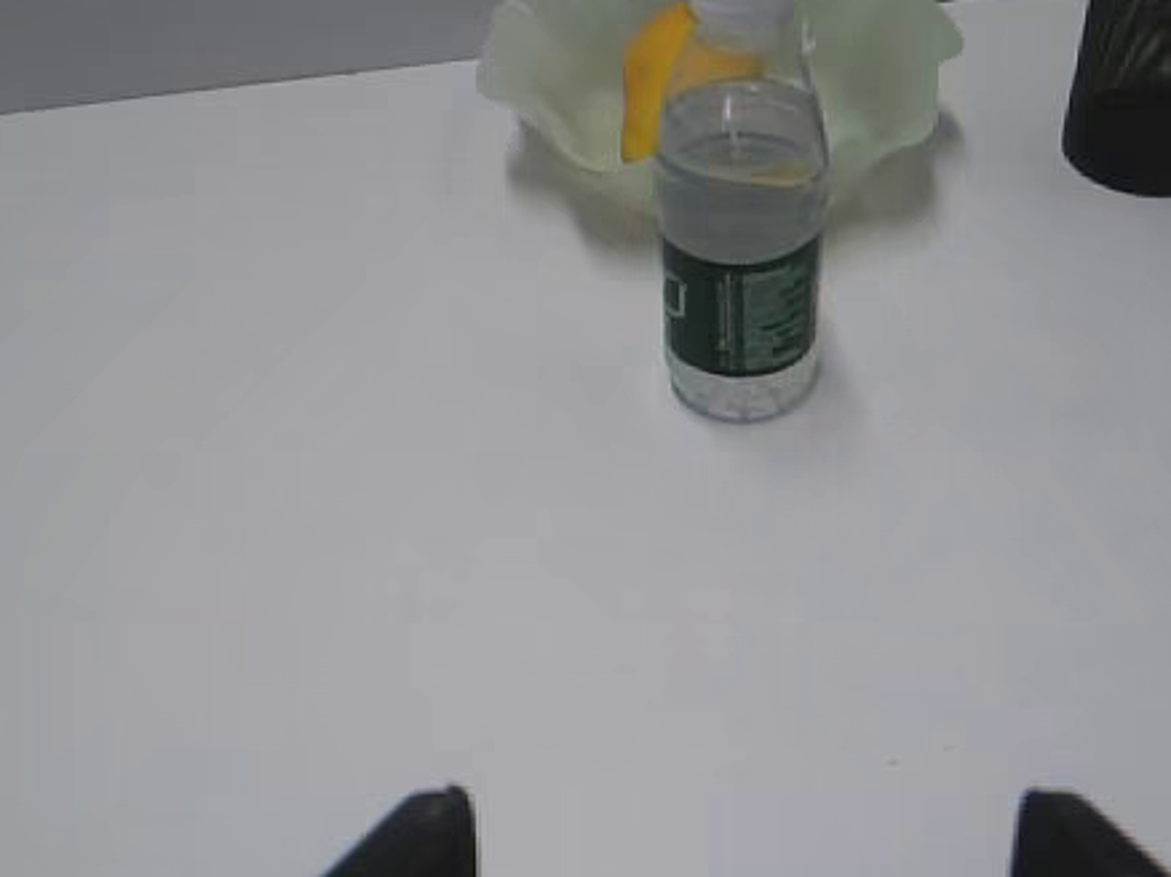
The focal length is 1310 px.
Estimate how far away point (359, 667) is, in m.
0.43
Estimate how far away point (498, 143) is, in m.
0.63
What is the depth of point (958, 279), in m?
0.56
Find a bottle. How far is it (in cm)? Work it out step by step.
Location: (741, 167)
Endpoints: (656, 180), (824, 180)
Size in pixels = 824 - 656 = 168 px
Real size ≈ 5.6 cm
Distance = focal length · real size / size in pixels = 1310 · 5.6 / 168 = 43.7 cm
